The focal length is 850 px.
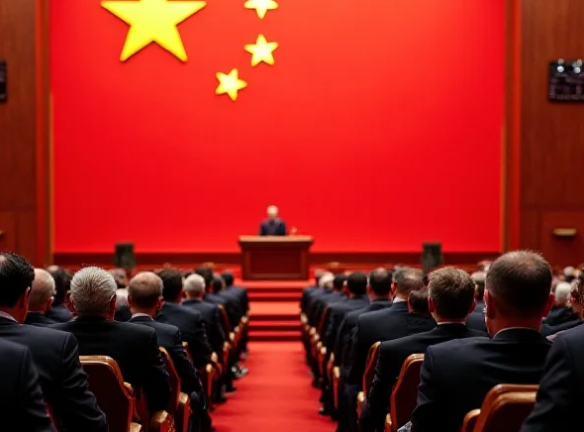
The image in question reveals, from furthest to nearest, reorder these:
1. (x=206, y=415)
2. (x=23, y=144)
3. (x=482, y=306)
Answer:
(x=23, y=144), (x=206, y=415), (x=482, y=306)

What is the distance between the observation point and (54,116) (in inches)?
536

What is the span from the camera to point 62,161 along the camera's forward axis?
1363 centimetres

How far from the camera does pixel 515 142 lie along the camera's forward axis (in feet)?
44.2

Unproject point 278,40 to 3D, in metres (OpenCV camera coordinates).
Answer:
(-0.22, -2.83, 13.74)

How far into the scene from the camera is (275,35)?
1372 cm

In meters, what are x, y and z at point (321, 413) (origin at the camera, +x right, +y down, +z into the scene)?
(0.20, 1.37, 5.86)

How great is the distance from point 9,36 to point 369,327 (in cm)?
1072

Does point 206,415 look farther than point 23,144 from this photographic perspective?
No

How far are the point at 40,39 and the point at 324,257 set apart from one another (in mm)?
5609

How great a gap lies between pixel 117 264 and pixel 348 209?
12.7 feet

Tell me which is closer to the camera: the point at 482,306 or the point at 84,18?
the point at 482,306

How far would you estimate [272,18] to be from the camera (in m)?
13.7

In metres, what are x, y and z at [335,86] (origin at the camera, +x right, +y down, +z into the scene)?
(0.70, -2.09, 13.80)

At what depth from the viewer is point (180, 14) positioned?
1363 cm

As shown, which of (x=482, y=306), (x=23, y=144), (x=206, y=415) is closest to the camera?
(x=482, y=306)

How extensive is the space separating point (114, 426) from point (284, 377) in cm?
494

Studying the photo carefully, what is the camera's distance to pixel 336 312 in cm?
549

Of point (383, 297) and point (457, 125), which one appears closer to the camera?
point (383, 297)

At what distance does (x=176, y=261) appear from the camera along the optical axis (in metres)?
13.5

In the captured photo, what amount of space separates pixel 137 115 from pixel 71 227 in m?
2.09

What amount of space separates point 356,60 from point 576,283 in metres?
10.3

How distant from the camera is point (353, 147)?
13822 mm
